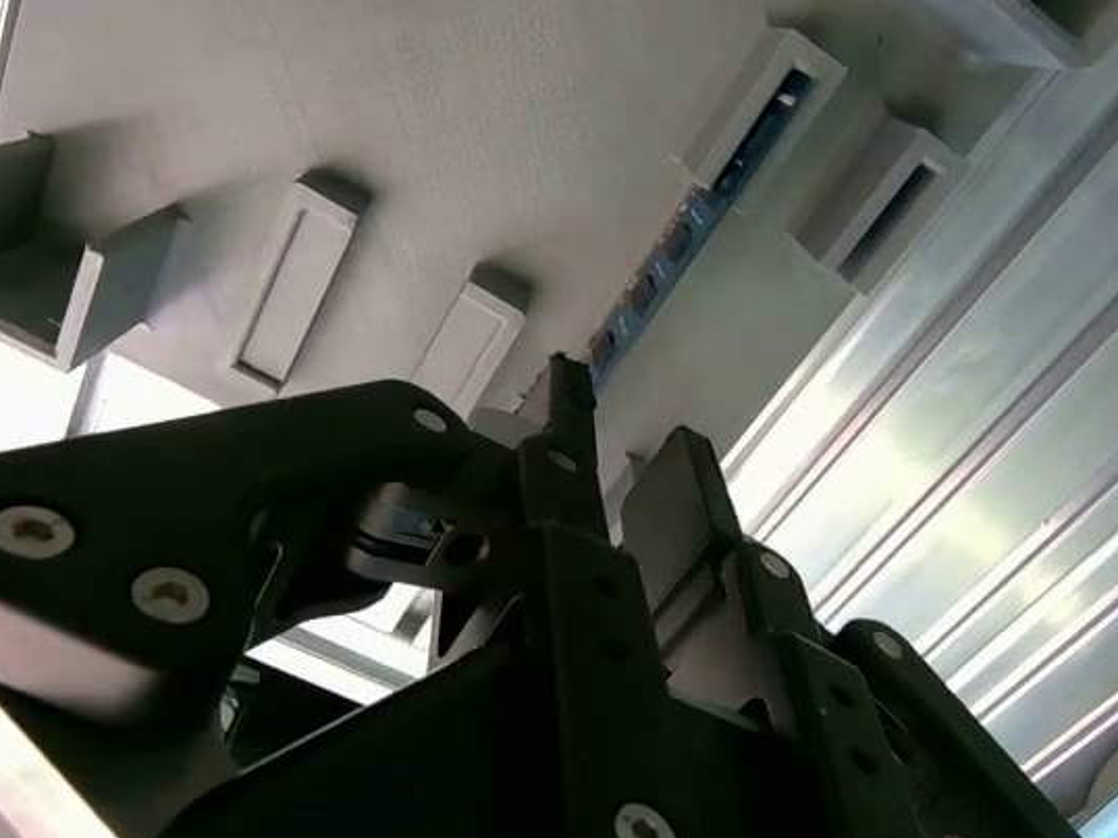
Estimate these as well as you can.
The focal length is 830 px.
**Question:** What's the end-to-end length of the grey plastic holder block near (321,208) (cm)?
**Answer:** 5.7

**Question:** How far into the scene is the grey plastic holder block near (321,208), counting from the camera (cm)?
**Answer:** 19.7

